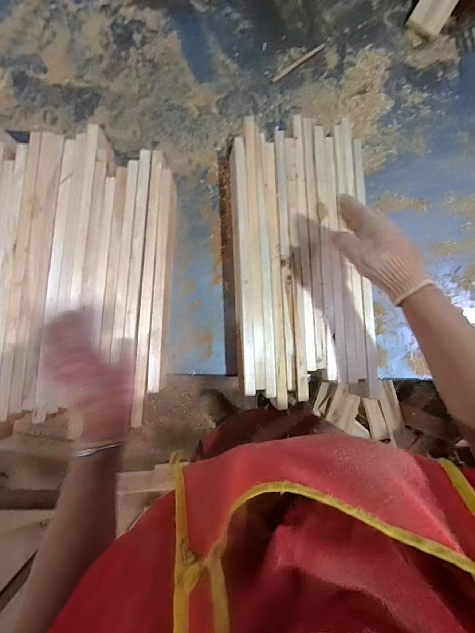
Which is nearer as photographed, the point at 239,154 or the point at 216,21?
the point at 239,154

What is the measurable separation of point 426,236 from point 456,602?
70.0cm

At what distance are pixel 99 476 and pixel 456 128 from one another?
3.448ft

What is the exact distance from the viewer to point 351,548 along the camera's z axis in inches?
6.41

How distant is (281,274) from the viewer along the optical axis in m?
0.52

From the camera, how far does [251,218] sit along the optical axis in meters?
0.52

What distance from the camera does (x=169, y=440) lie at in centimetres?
126.9

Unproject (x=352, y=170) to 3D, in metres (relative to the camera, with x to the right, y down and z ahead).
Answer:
(0.229, -0.290, 0.558)

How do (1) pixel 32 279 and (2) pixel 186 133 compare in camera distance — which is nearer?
(1) pixel 32 279

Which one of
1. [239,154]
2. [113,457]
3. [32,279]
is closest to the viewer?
[113,457]

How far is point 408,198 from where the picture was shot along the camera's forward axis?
26.23 inches

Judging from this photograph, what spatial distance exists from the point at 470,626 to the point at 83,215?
2.033 ft

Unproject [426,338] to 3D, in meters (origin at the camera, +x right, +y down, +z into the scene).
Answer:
(0.244, 0.029, 0.364)

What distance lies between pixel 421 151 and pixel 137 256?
72.2cm

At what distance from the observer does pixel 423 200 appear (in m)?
0.67

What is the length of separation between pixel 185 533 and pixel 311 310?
0.40m

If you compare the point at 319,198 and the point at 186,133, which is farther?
the point at 186,133

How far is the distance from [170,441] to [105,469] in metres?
1.00

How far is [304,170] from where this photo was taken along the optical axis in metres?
0.55

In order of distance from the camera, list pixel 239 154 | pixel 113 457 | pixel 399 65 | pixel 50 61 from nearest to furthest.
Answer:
1. pixel 113 457
2. pixel 239 154
3. pixel 50 61
4. pixel 399 65

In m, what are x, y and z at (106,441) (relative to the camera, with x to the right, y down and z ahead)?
(-0.164, 0.157, 0.352)

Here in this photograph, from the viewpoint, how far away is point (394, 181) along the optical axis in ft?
2.18

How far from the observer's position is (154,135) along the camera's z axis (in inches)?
23.99
